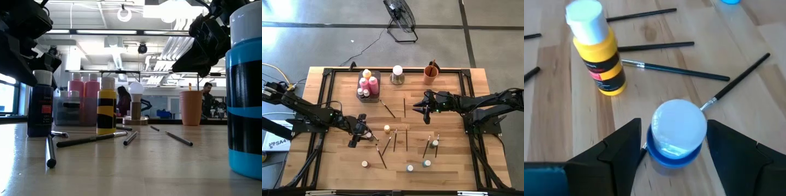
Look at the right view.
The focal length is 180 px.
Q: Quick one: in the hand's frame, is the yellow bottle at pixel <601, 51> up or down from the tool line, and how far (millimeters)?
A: Up: 43mm.
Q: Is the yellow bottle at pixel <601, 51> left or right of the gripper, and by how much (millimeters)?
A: Left: 56mm.
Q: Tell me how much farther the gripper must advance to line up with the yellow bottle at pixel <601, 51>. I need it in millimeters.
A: 49mm.
